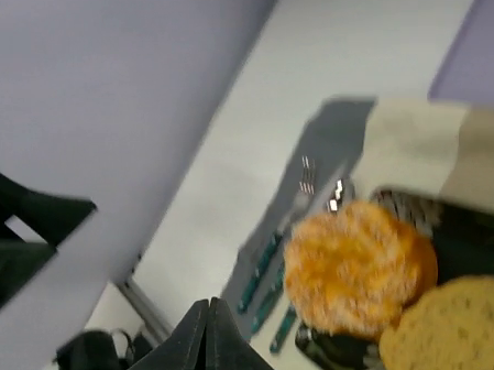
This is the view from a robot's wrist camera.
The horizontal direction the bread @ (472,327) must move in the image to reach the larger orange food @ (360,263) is left.
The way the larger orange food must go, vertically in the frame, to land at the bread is down.
